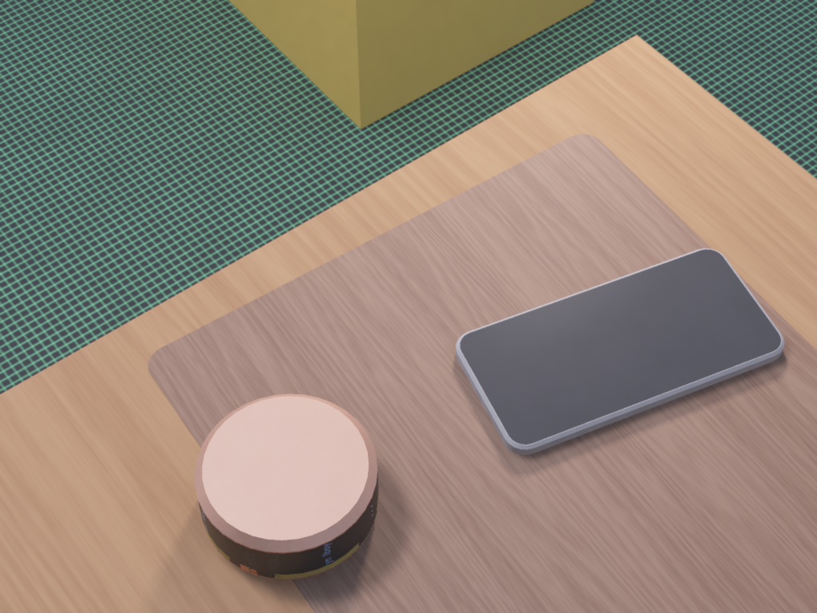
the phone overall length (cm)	15.9
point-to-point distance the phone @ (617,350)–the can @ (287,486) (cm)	19.0
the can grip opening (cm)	8.3
